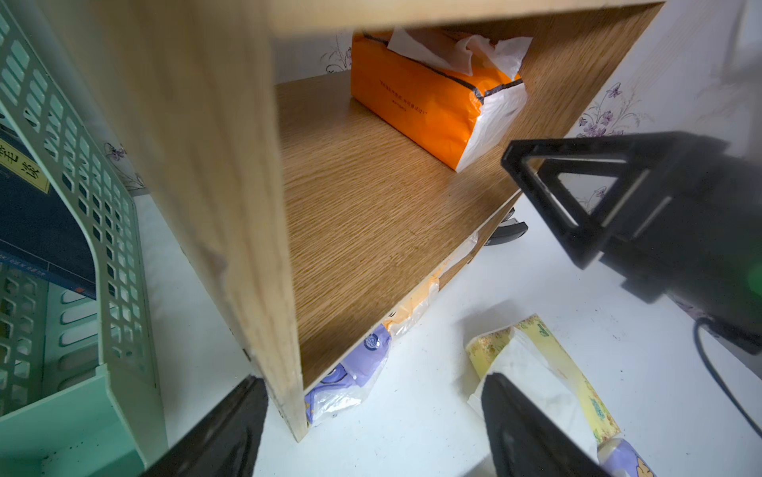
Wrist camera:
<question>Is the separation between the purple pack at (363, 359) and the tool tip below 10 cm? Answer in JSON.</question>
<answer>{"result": false}</answer>
